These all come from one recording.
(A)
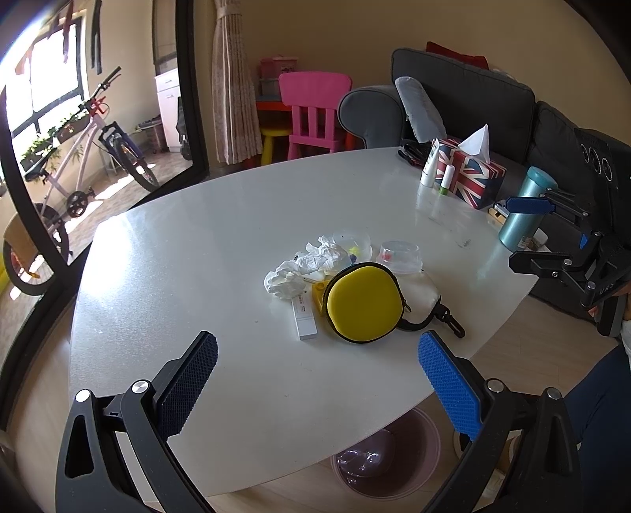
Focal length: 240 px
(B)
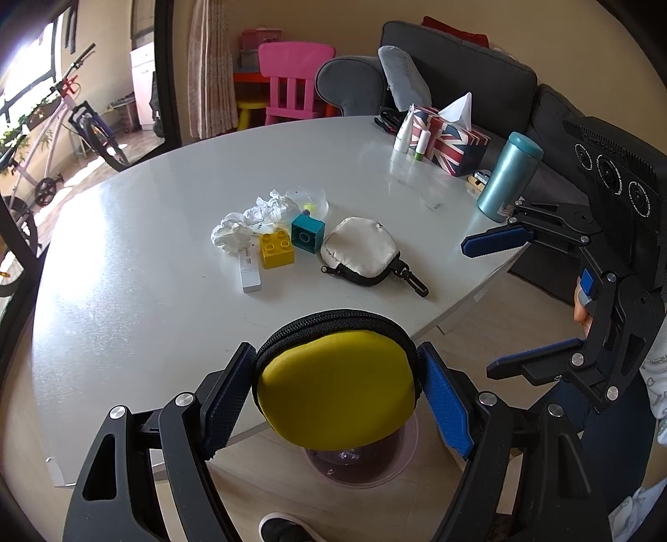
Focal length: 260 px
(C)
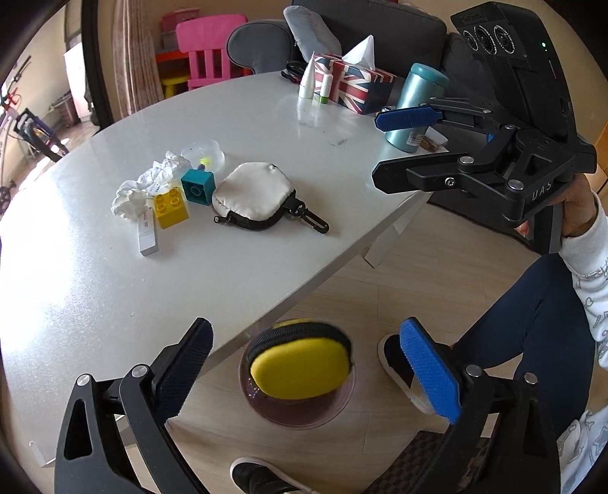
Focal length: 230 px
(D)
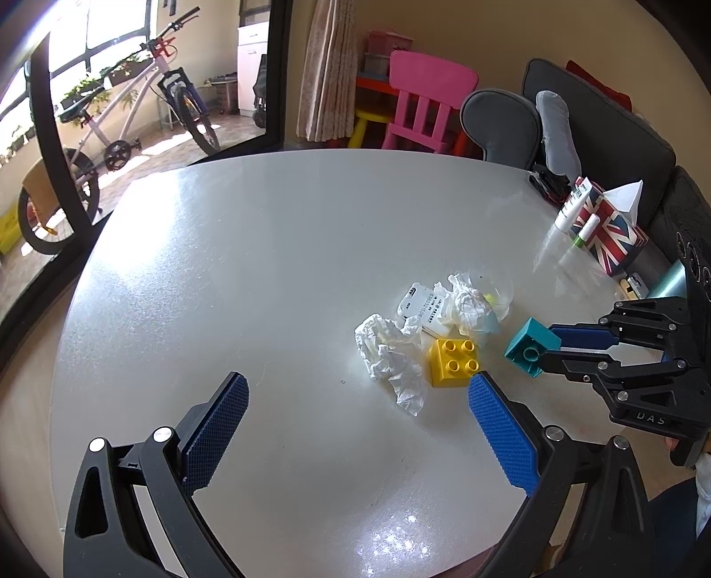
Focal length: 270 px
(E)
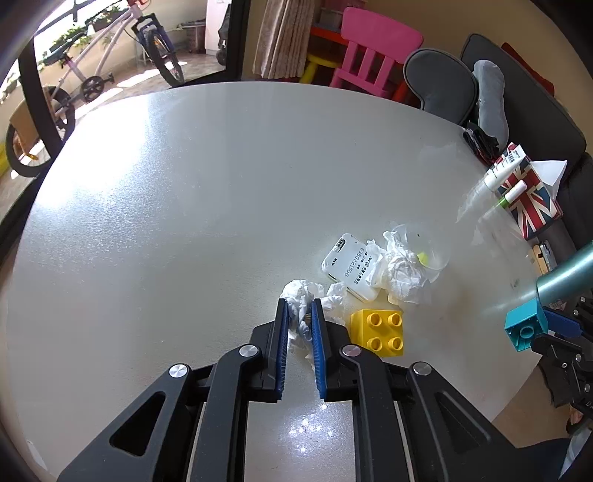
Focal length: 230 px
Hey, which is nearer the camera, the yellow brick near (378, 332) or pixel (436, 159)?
Going with the yellow brick near (378, 332).

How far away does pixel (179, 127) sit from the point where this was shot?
Estimated at 21.6 cm.

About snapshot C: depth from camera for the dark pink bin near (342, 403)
Close to 35.4 cm.

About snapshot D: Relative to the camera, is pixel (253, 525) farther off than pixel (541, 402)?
No

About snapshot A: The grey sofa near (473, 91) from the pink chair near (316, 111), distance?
That's roughly 80.5 cm.

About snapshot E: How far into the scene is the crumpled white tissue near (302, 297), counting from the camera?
Its depth is about 12.0 cm.

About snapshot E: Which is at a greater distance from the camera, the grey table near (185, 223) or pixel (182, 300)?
Probably the grey table near (185, 223).

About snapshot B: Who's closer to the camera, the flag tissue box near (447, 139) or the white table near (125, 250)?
The white table is the nearer one.

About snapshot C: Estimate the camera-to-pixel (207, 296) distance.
The camera is 18.2 cm from pixel (207, 296).

